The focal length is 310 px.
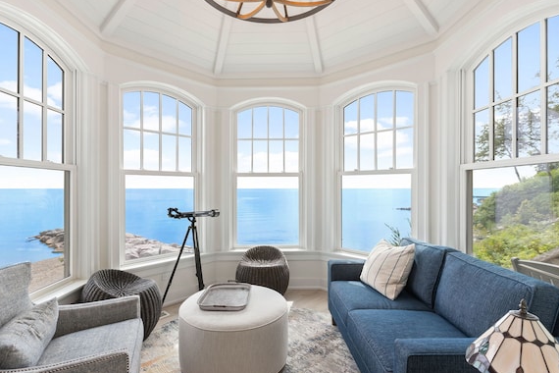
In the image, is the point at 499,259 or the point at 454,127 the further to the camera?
the point at 454,127

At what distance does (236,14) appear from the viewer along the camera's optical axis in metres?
2.07

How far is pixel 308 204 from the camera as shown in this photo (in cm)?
407

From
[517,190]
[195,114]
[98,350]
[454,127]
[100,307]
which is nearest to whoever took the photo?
[98,350]

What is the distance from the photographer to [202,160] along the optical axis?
391 centimetres

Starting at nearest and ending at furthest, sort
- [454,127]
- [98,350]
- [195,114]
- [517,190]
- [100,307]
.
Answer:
[98,350], [100,307], [517,190], [454,127], [195,114]

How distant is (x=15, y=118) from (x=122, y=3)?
146 cm

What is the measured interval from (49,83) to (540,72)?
3.78 meters

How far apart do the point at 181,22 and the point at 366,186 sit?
283 centimetres

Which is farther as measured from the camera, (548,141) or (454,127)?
(454,127)

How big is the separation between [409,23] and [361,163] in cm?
156

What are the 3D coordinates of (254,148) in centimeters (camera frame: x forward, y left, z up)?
(412, 34, 50)

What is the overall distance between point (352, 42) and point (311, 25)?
0.52m

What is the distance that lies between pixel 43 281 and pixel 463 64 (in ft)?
13.6

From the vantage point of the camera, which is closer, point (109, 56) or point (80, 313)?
point (80, 313)

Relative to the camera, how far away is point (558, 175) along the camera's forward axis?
2060 mm

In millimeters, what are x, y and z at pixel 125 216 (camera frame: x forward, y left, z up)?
(3254, 1667, -322)

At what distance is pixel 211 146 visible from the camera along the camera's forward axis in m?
3.94

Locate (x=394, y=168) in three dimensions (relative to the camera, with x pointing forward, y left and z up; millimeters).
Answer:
(3566, -1303, 206)

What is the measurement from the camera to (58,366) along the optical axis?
1.28 m

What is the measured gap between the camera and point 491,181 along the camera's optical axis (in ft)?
8.71

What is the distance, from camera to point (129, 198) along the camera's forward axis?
10.9 ft

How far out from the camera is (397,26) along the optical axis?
3.33 m
